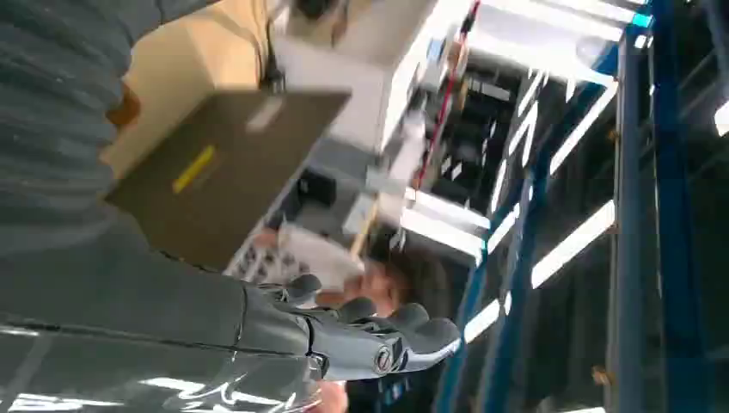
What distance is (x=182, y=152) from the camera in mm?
443

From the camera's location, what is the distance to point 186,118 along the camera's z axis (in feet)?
1.588

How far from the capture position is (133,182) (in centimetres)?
42.7
